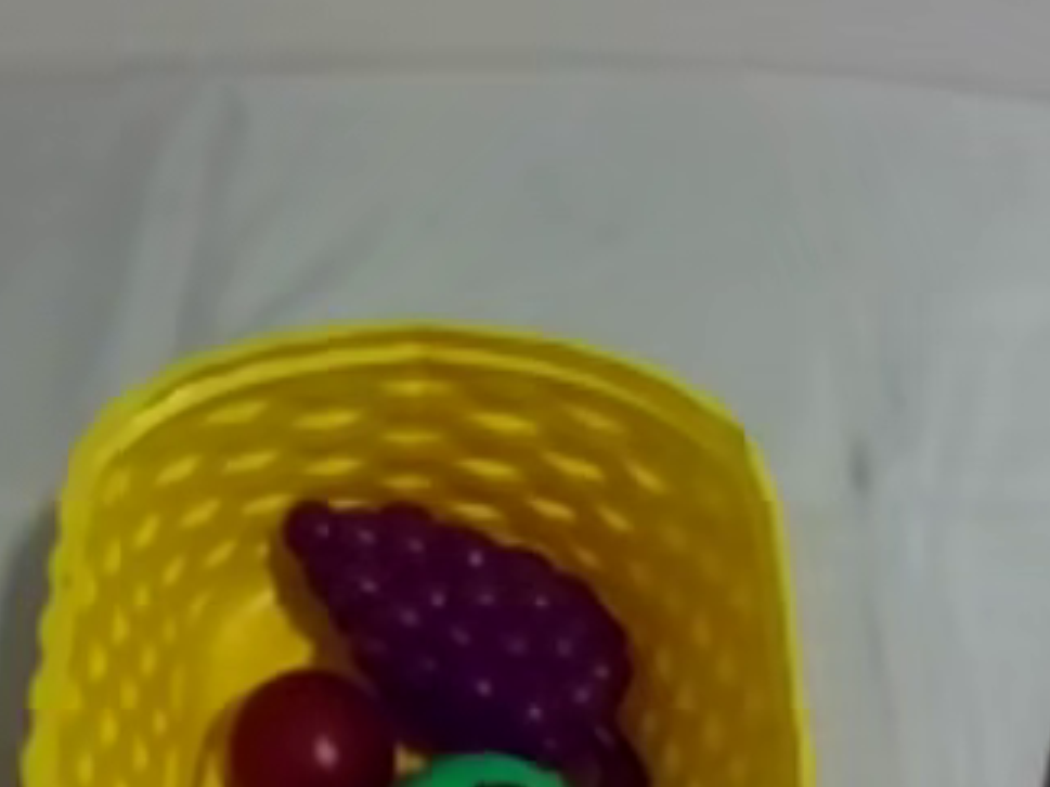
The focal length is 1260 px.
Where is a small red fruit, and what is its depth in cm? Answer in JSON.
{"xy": [307, 746], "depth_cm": 35.7}
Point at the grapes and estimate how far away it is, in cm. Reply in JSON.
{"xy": [459, 632], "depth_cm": 36.7}
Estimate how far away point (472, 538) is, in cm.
38.6
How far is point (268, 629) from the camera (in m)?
0.397
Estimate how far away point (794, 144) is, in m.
0.522
